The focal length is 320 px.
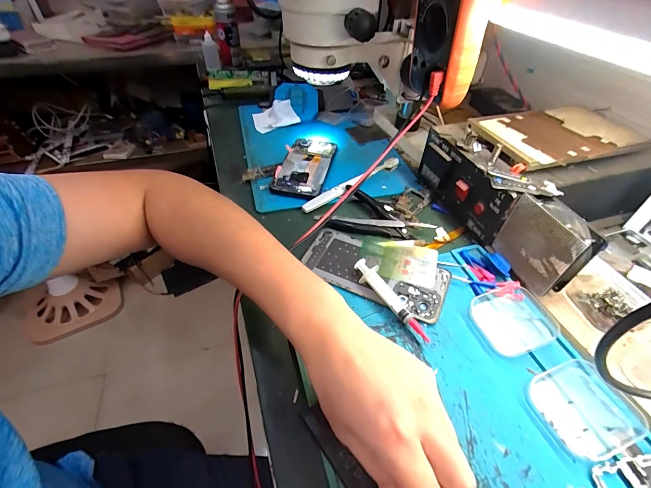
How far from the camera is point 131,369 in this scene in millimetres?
1050

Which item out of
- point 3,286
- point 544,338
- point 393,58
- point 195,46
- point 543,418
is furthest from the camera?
point 195,46

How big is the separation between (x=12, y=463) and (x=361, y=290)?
0.316 metres

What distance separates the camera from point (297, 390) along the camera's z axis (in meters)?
0.272

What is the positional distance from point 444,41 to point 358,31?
0.371 ft

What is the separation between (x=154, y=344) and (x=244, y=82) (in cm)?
91.6

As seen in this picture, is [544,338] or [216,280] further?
[216,280]

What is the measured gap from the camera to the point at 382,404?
0.625 feet

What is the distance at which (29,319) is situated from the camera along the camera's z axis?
110.5 cm

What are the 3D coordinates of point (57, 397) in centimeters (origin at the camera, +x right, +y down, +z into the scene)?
(-80.2, 45.9, 96.3)

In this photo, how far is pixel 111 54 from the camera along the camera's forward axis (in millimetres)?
838

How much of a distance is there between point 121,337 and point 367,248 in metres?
1.118

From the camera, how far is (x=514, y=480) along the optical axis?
230mm

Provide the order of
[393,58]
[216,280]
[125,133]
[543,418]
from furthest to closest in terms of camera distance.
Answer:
[216,280] → [125,133] → [393,58] → [543,418]

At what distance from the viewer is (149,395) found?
100.8 cm

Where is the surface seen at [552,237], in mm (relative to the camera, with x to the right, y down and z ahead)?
(223, -6, 317)

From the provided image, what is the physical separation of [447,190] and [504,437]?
0.294 meters

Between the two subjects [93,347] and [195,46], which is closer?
[195,46]

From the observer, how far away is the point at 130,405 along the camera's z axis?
3.214 ft

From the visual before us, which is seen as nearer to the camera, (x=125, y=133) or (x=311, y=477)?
(x=311, y=477)

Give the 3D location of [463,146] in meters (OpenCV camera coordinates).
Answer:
(0.169, -0.120, 0.395)

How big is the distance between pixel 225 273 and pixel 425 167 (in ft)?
1.050

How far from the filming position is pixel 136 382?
3.371 feet
